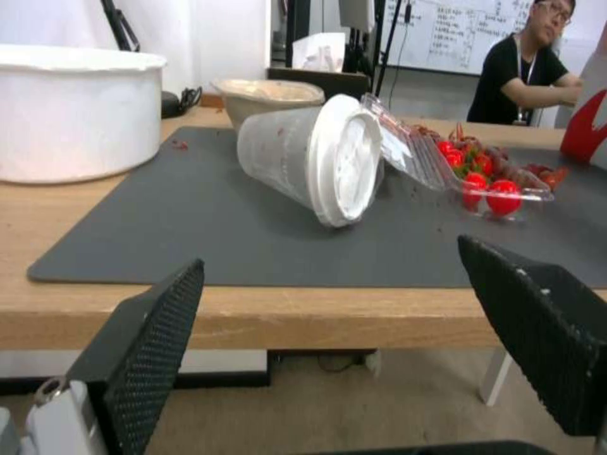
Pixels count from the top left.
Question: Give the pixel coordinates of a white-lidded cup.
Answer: x=316, y=158

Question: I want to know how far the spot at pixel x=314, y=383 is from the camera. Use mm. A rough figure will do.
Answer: The camera's distance to the spot at pixel x=314, y=383 comes out to 1157 mm.

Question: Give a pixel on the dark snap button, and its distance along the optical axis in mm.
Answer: I can't answer that: there isn't a dark snap button in the photo.

